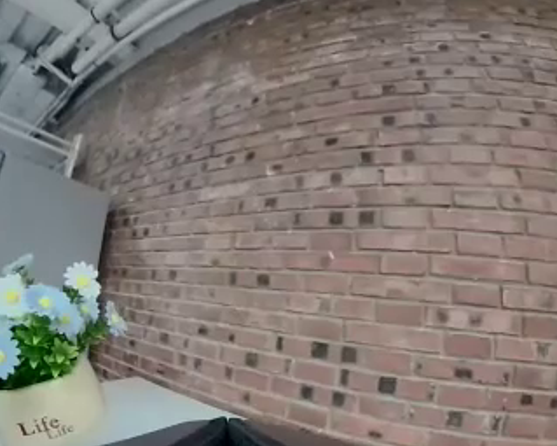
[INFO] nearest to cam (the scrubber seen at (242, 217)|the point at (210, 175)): Not in frame.
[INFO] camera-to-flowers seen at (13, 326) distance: 139 mm.
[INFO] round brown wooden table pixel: Not in the image.
